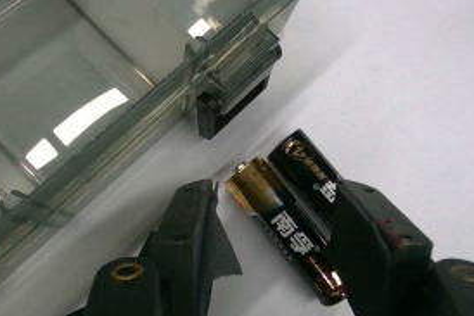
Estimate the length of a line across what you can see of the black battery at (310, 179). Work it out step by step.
Actual span ≈ 1.3 cm
Endpoints: (298, 191), (329, 163)
Span in the image = √((329 − 298)² + (191 − 163)²) = 42 px
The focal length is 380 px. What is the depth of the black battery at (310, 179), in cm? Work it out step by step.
Depth = focal length × actual span ÷ span in the image = 380 × 1.3 ÷ 42 = 11.8 cm
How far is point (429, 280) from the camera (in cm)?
6.7
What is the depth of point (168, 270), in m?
0.070
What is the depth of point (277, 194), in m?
0.110
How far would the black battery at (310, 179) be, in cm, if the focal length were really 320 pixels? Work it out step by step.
Depth = focal length × actual span ÷ span in the image = 320 × 1.3 ÷ 42 = 9.9 cm
